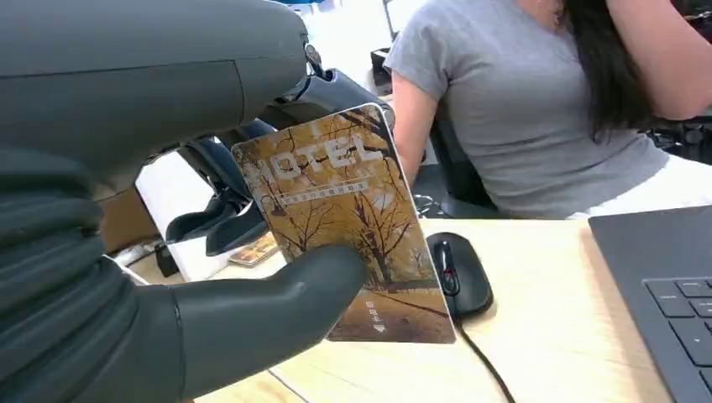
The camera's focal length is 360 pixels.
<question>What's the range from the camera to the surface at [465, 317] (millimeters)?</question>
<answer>265mm</answer>
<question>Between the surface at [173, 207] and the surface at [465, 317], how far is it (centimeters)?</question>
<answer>38.1cm</answer>
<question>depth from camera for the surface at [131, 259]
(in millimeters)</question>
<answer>678mm</answer>
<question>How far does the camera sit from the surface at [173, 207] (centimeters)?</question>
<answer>45.9cm</answer>
